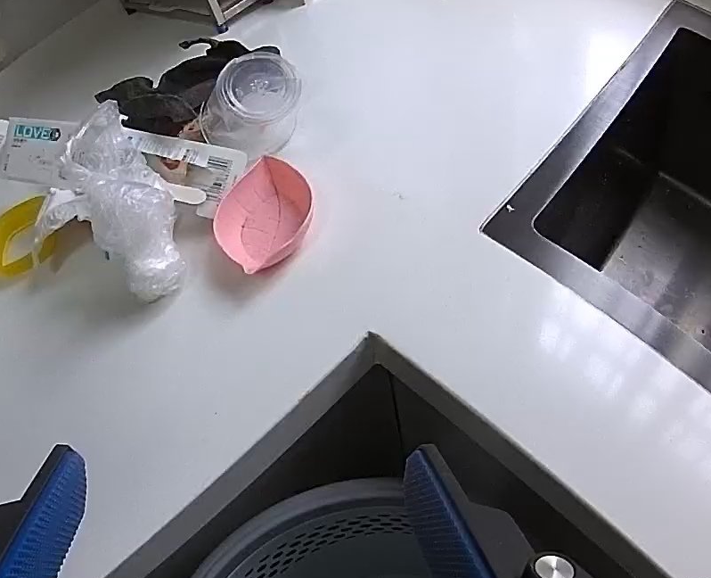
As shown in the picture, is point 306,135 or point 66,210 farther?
point 306,135

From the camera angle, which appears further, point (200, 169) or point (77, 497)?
point (200, 169)

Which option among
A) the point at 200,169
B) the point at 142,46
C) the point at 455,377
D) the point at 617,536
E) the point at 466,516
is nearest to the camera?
the point at 466,516

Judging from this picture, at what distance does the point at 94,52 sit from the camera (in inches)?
23.20

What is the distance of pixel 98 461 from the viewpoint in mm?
278

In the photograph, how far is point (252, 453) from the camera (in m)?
0.280

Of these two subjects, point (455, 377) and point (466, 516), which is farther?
point (455, 377)

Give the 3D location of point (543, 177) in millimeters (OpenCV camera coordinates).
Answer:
(130, -76, 352)

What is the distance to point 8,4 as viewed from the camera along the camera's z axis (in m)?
0.513

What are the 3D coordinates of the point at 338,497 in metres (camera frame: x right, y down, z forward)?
(-0.008, 0.126, 0.318)

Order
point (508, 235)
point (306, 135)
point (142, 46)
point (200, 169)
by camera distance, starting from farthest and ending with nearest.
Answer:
point (142, 46) → point (306, 135) → point (200, 169) → point (508, 235)

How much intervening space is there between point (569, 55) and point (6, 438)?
536 millimetres

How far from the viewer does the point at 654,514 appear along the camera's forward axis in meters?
0.224

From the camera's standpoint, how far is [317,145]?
0.401 metres

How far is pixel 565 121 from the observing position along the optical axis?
1.250ft

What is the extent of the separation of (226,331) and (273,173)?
120 millimetres

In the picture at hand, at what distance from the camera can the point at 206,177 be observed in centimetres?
35.9

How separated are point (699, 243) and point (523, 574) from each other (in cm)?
59.4

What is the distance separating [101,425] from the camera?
29.2 centimetres

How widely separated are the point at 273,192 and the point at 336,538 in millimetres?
254

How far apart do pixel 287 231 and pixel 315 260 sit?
3.1 centimetres

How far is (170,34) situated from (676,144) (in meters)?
0.599

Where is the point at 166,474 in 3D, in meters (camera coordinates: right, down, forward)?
(-0.100, 0.100, 0.271)
